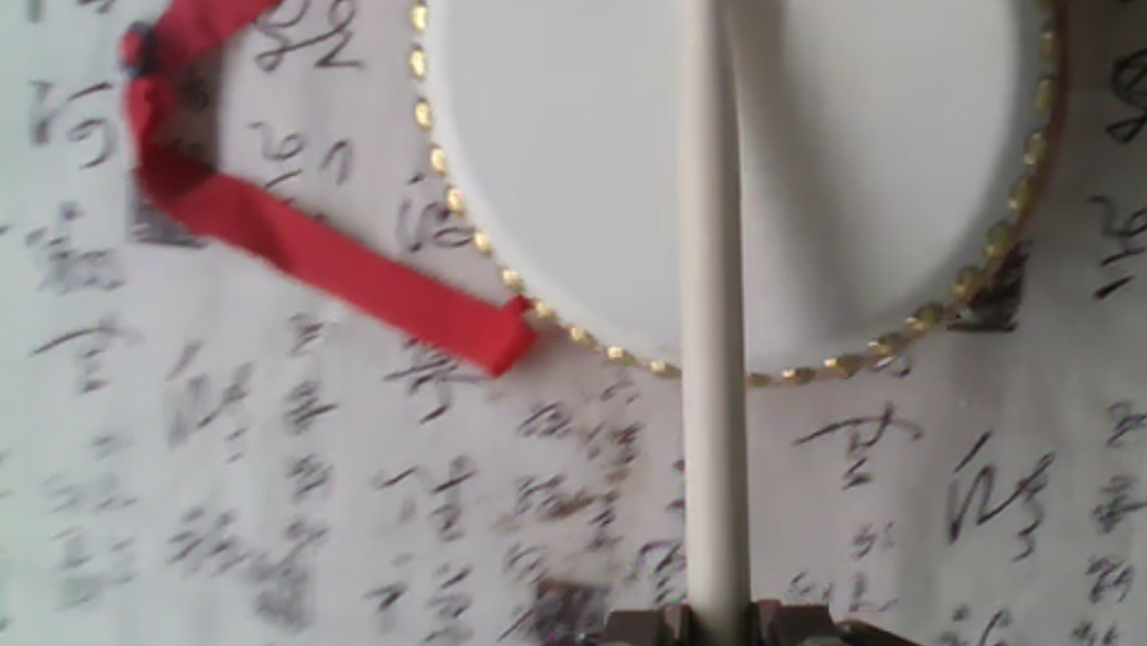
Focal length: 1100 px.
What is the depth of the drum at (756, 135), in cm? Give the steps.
True size ≈ 15.9 cm
Edge pixels: (429, 135), (1055, 135)
Size in pixels = 1055 − 429 = 626 px
Distance = focal length × true size / size in pixels = 1100 × 15.9 / 626 = 27.9 cm
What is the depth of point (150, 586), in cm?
45.7
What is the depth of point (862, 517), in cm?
40.8
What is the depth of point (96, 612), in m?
0.463
